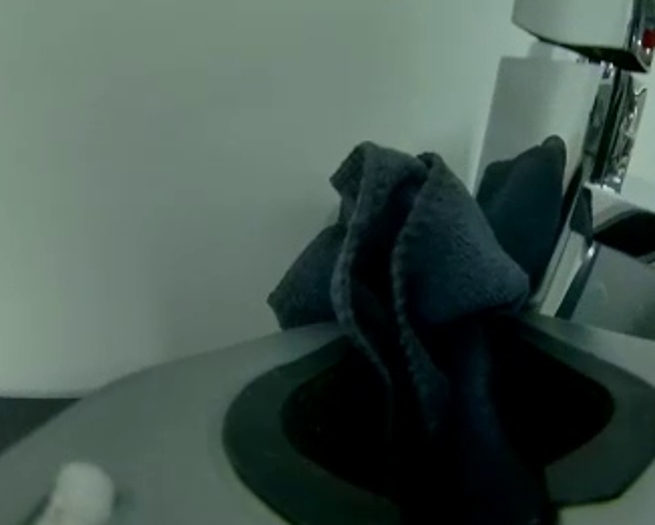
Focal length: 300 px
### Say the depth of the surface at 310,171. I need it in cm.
12.5 centimetres.

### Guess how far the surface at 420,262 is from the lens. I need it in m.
0.087 metres.

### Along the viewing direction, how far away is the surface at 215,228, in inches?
4.9 inches.

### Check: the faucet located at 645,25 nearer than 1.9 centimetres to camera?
No.

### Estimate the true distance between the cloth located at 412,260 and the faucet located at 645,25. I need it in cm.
9.7 centimetres.

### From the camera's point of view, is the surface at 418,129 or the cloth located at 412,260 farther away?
The surface at 418,129.

